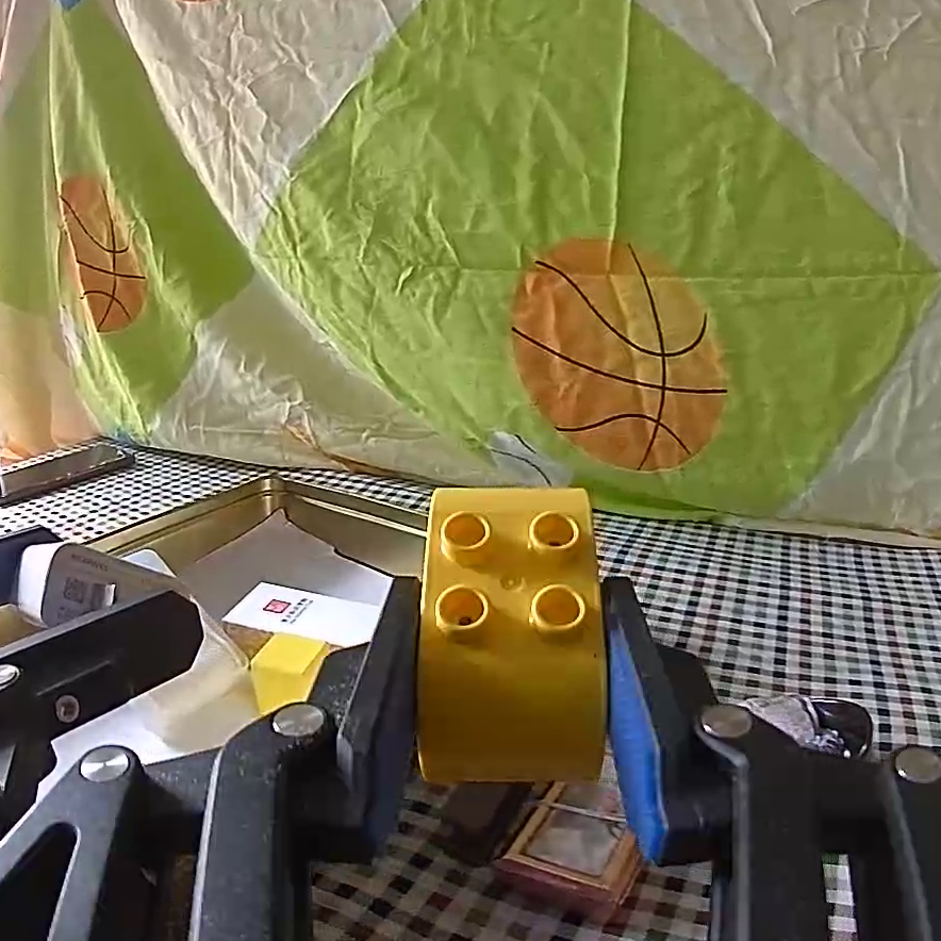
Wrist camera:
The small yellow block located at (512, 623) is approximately 3.0 cm in width.
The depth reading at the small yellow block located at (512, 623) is 10.4 cm.
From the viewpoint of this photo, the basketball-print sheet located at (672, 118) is 39.9 cm away.
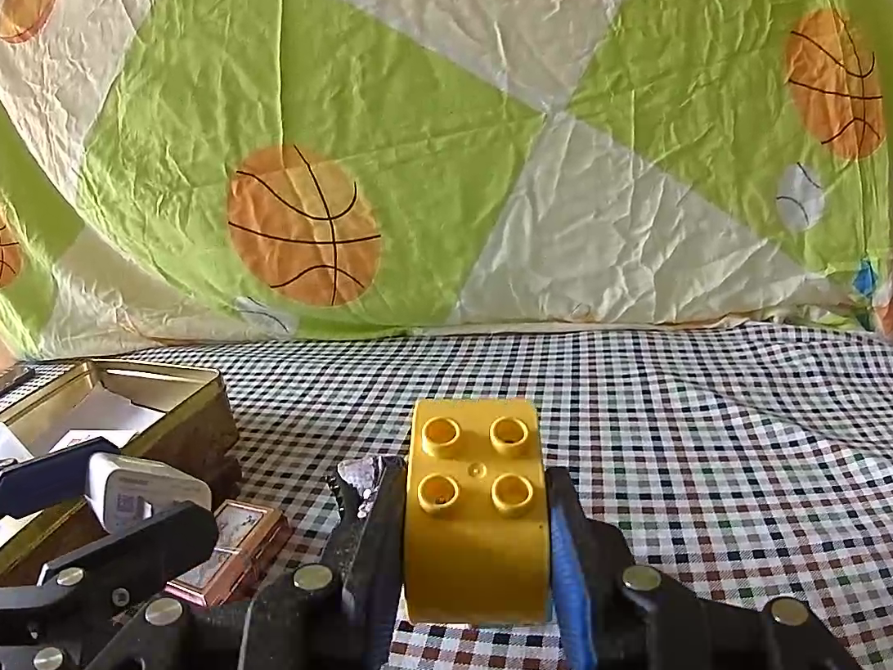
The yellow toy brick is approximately 3.0 cm in width.
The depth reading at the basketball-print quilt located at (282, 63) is 38.2 cm.
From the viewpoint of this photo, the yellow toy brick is 10.4 cm away.
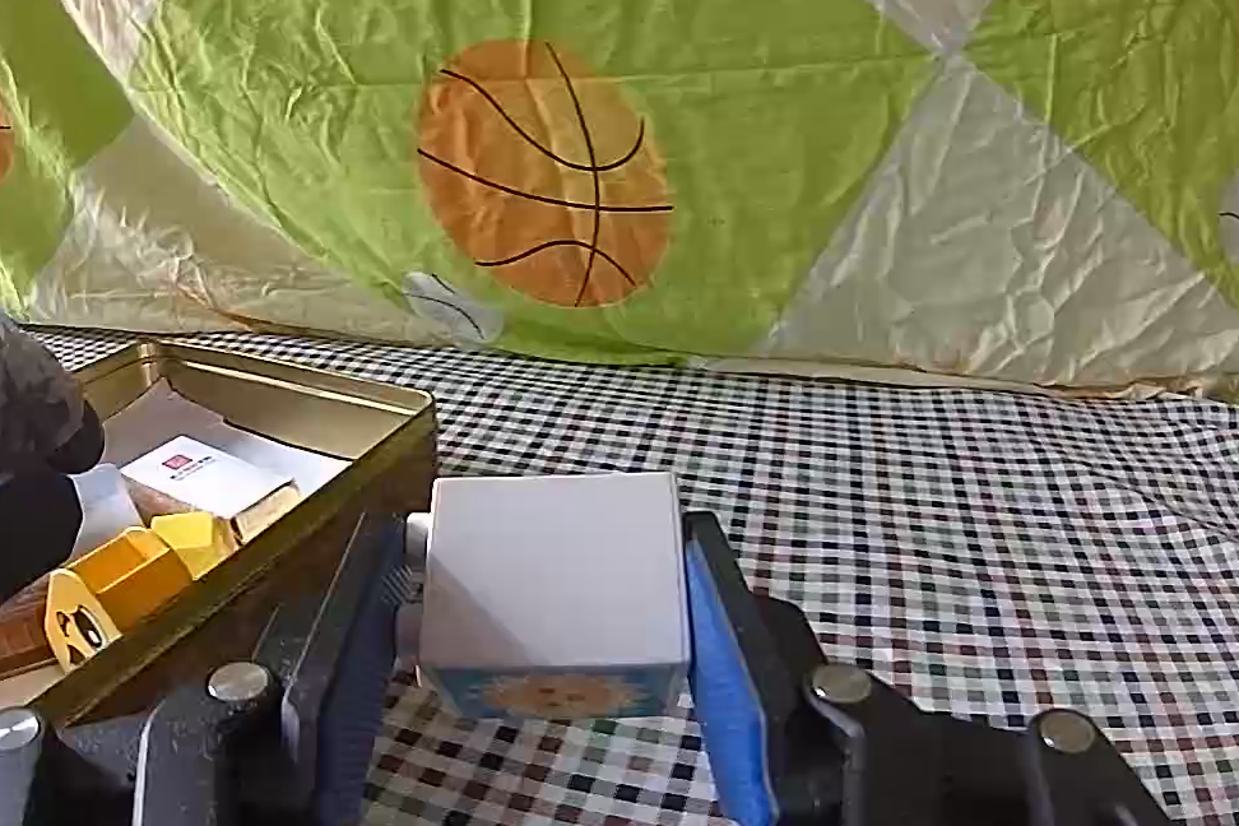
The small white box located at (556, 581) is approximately 3.7 cm in width.
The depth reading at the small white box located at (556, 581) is 10.6 cm.
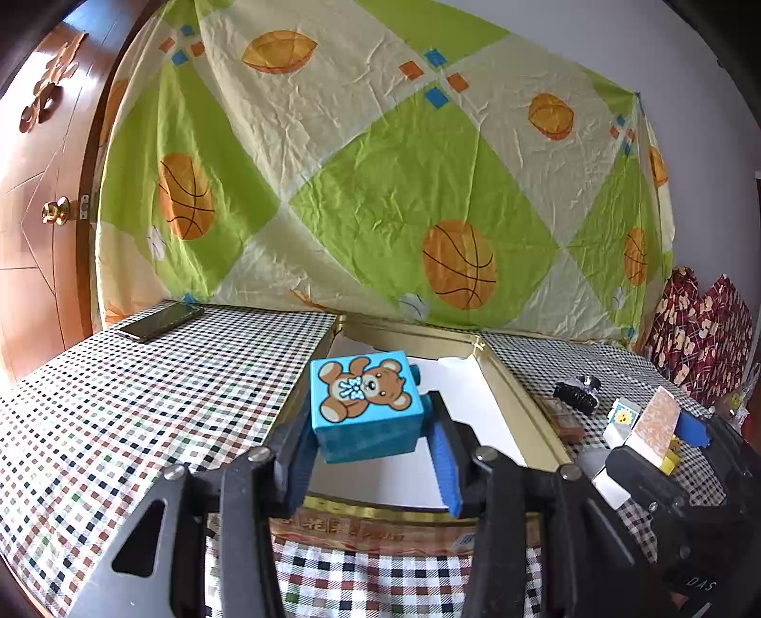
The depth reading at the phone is 32.6 cm.
